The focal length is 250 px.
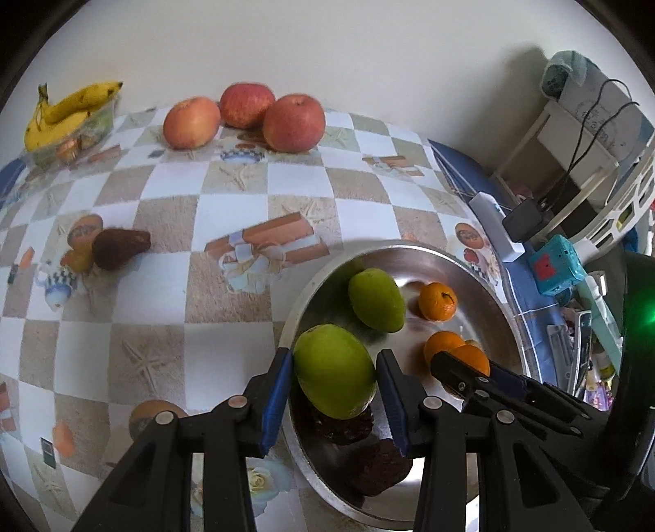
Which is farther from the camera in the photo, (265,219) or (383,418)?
(265,219)

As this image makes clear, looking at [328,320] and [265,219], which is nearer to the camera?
[328,320]

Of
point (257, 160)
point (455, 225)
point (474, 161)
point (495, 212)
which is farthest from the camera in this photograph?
point (474, 161)

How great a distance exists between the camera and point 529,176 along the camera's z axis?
45.7 centimetres

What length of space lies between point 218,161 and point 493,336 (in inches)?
13.61

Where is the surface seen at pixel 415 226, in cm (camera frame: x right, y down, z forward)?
(9.2, -6.8, 26.0)

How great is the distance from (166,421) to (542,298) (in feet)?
1.55

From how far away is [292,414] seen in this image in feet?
0.41

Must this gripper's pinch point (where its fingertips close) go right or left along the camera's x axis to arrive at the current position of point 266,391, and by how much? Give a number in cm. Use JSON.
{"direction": "left", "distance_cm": 2.3}

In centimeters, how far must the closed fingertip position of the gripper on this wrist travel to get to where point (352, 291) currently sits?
6.2

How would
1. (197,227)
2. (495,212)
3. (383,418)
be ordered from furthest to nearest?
1. (495,212)
2. (197,227)
3. (383,418)

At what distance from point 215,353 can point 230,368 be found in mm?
15

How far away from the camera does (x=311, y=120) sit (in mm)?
235

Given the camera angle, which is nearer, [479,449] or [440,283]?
[479,449]

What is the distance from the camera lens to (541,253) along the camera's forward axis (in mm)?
309

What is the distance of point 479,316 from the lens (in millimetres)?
224

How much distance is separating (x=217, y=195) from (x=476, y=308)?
275 millimetres

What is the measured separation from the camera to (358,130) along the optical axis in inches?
13.44

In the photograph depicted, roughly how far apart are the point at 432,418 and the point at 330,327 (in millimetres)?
66

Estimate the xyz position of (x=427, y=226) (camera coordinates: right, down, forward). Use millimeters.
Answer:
(109, -70, 266)

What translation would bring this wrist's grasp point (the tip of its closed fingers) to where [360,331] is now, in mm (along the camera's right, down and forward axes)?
(23, -1, 64)

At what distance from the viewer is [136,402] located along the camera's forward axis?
0.393 ft

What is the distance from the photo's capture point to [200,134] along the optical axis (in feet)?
0.71

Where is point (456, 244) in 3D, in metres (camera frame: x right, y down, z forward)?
(0.148, -0.051, 0.269)

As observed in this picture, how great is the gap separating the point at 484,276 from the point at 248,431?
29.8 centimetres

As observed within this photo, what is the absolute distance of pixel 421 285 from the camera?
22.7cm

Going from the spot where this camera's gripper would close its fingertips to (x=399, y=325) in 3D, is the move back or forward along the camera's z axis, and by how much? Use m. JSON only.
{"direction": "forward", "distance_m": 0.051}
